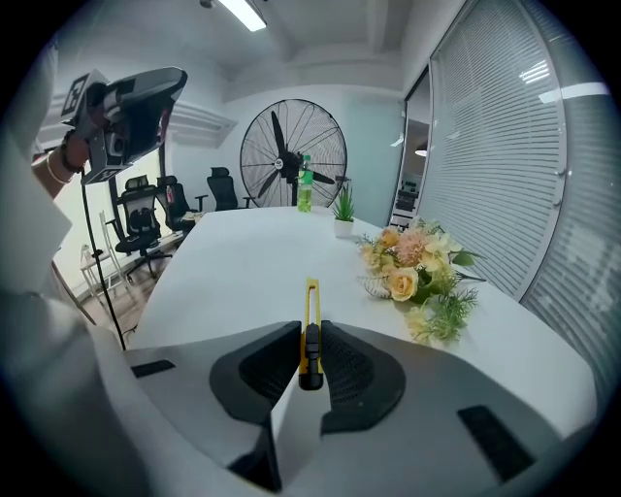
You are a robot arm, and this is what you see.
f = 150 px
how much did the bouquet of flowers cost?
can't tell from the photo
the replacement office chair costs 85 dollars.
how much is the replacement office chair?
85 dollars
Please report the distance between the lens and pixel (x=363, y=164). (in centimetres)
188.9 centimeters.
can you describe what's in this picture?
a gripper holds a slim yellow and black tool over a white table with flowers, a small potted plant and a green bottle, with a big fan and black office chairs in the background.
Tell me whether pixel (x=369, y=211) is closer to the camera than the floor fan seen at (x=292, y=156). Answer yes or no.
No.
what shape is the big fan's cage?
the fan's cage is round.
